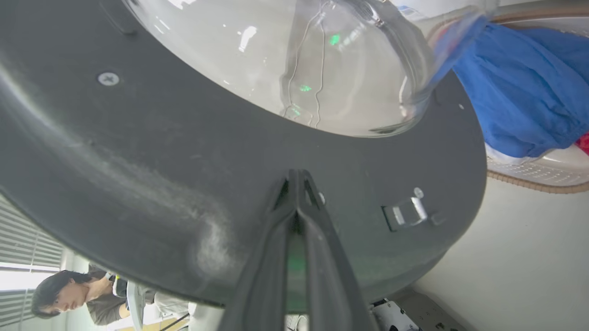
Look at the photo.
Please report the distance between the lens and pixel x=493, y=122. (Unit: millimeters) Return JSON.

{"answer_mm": 376}

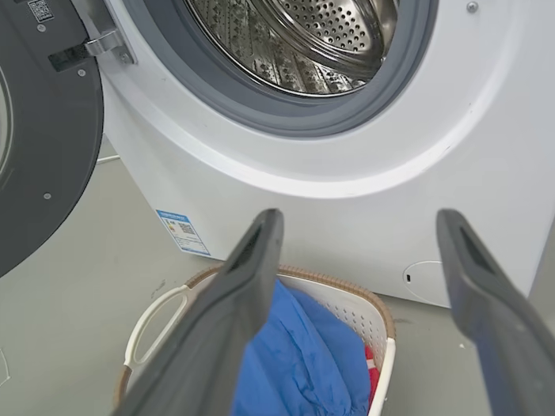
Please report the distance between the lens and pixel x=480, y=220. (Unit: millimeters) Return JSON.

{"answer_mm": 410}

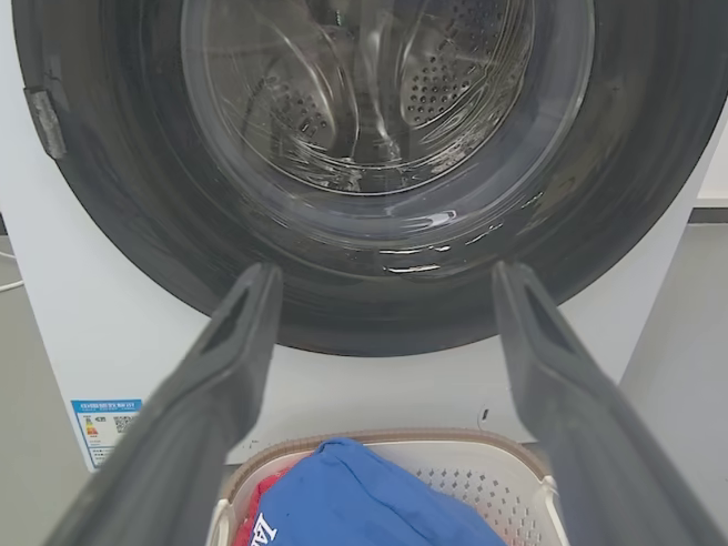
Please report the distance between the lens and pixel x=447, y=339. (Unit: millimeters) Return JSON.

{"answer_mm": 488}

